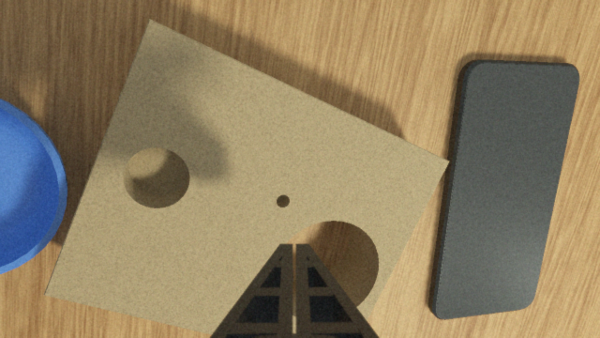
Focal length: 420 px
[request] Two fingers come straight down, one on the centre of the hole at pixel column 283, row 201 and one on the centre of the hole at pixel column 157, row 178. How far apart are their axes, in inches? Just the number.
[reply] 2
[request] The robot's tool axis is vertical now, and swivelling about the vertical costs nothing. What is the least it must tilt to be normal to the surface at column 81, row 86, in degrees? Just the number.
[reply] 0
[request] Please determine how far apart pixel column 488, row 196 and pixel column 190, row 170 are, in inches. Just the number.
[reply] 7
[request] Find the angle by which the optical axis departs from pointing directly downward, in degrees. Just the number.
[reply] 21
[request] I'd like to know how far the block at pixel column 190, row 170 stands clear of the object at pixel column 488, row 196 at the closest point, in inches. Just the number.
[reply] 1
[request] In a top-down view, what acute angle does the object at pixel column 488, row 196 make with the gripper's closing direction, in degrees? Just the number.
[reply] 88
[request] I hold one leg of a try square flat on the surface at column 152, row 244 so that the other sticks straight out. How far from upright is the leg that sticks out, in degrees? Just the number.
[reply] 0
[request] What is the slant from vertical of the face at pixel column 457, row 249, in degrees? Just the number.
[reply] 90
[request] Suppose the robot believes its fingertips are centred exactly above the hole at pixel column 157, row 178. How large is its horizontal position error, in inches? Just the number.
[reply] 2
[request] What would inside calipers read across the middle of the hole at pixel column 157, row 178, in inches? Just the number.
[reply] 1
